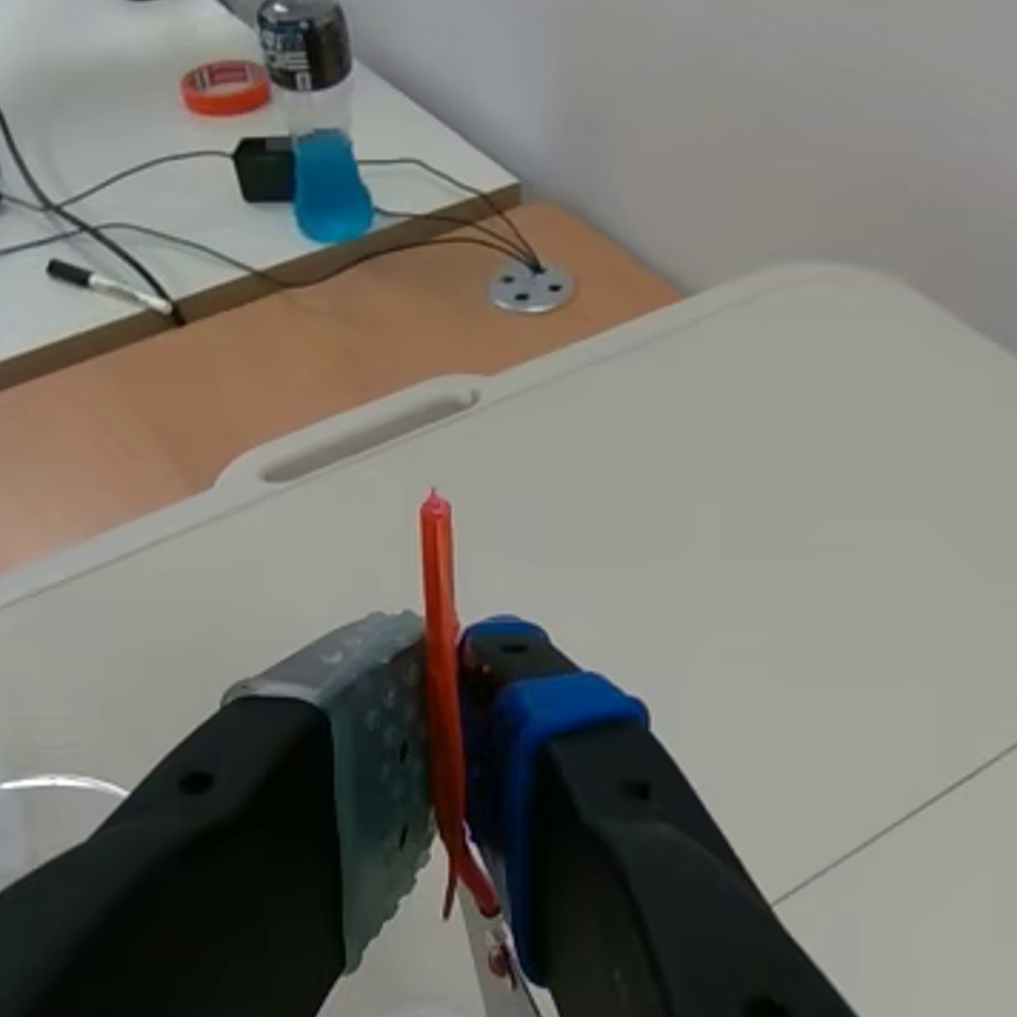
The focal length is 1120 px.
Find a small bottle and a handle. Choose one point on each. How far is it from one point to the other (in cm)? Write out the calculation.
Small bottle: pixel (301, 24), depth: about 84.1 cm
Handle: pixel (295, 455), depth: about 48.2 cm
Gap across the image: about 39.5 cm
Depth gap = 84.1 - 48.2 = 35.9 cm
Distance = sqrt(gap across the image^2 + depth gap^2) = sqrt(39.5^2 + 35.9^2) = 53.4 cm
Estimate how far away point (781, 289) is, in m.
0.540
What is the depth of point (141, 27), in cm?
128.4
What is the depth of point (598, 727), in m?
0.102
